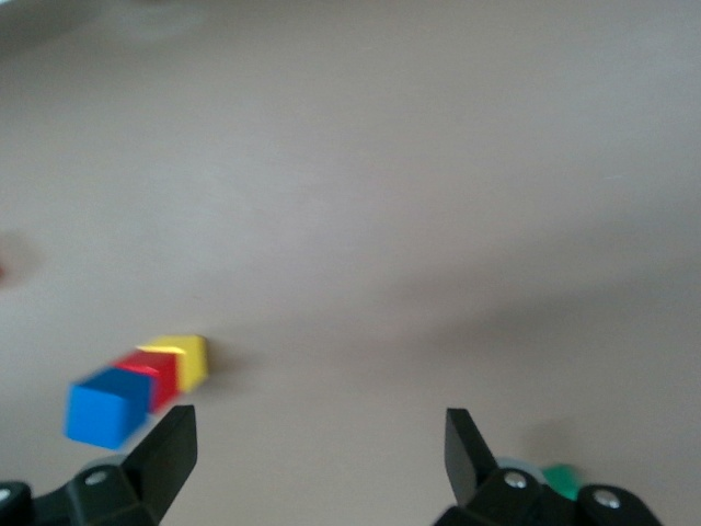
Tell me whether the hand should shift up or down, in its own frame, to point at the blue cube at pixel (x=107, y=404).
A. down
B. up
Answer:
A
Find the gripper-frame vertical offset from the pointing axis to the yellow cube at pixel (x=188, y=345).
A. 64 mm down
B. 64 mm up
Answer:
A
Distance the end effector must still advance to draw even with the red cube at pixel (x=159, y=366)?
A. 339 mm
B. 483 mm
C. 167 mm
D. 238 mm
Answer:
D
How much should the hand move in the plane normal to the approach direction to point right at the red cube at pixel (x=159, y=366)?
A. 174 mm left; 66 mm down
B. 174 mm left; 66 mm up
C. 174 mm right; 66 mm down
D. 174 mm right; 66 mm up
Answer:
A
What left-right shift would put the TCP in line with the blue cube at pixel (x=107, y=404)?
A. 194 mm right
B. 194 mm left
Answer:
B
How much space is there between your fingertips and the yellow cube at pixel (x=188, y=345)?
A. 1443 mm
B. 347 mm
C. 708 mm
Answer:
B
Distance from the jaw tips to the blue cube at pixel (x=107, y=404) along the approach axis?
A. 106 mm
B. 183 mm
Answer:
B
